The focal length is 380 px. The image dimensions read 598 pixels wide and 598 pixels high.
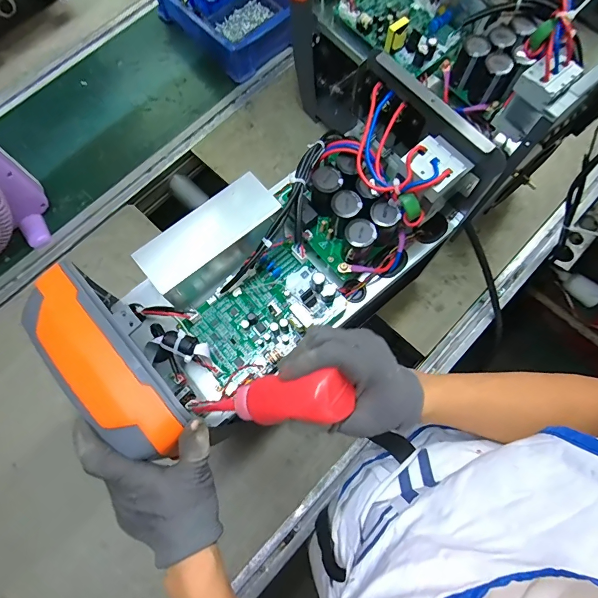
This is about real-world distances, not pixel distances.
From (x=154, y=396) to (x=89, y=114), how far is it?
2.524 feet

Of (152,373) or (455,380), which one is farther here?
(455,380)

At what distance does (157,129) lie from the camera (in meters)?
0.799

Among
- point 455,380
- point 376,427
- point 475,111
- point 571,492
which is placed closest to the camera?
point 571,492

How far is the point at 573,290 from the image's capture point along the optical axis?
43.65 inches

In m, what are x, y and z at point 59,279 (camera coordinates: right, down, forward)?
(-0.212, -0.017, 0.341)

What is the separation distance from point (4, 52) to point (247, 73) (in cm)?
53.8

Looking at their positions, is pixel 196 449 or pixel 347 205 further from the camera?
pixel 347 205

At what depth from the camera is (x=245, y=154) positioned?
775 millimetres

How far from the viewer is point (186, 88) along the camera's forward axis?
0.826 meters

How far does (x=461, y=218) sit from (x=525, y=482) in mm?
355

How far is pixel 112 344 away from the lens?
0.318 m

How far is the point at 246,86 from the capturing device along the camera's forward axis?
83.7 cm

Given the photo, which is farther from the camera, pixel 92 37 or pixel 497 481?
pixel 92 37

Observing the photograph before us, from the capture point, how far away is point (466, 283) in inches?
27.48

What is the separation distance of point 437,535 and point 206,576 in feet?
0.646

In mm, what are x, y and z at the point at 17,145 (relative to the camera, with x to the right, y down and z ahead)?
(-587, -320, 814)

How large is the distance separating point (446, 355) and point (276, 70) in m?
0.686

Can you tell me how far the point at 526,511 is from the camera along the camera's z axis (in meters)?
0.204

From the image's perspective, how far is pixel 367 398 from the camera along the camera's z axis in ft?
0.982

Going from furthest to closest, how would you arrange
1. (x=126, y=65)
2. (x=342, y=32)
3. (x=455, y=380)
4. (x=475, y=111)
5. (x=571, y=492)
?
(x=126, y=65) > (x=342, y=32) > (x=475, y=111) > (x=455, y=380) > (x=571, y=492)

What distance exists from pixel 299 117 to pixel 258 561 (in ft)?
2.606

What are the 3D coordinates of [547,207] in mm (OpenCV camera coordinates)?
(485, -178, 759)
